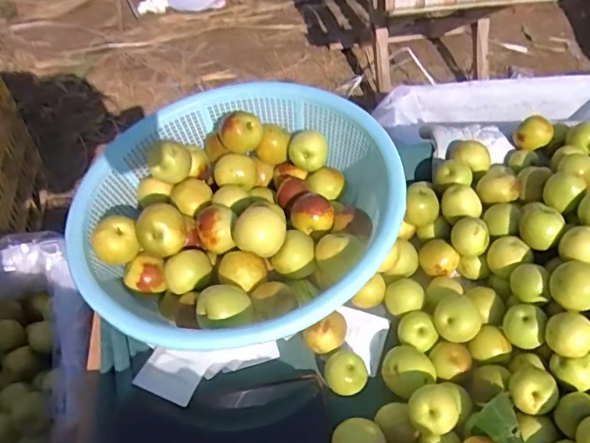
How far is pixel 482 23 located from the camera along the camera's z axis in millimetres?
1086

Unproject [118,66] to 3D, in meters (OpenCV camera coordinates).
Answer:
(-0.377, -0.331, 1.146)

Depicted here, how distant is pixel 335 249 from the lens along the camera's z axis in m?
0.404

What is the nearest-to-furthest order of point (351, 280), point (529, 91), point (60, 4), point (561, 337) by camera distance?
1. point (351, 280)
2. point (561, 337)
3. point (529, 91)
4. point (60, 4)

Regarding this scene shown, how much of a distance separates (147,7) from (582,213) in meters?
1.206

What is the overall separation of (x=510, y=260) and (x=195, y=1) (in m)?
1.157

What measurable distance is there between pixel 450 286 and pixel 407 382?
97 millimetres

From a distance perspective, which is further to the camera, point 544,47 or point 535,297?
point 544,47

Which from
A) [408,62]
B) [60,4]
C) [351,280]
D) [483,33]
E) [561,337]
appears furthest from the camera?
[60,4]

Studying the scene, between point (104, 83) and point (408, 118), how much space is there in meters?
0.673

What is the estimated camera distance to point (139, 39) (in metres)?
1.243

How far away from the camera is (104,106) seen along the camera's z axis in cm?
110.5

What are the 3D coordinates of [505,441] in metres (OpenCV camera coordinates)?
(0.155, 0.162, 0.380)

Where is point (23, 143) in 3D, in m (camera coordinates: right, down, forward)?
(-0.465, -0.134, 0.926)

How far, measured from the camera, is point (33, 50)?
1.173 m

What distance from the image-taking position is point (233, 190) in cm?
46.9

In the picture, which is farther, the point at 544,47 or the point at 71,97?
the point at 544,47

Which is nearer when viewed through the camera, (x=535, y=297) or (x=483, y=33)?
(x=535, y=297)

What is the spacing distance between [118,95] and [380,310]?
82.7cm

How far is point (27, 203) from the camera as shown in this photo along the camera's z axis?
2.994 feet

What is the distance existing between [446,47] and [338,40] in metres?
0.264

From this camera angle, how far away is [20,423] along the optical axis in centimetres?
59.1

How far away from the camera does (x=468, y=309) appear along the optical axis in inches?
17.29
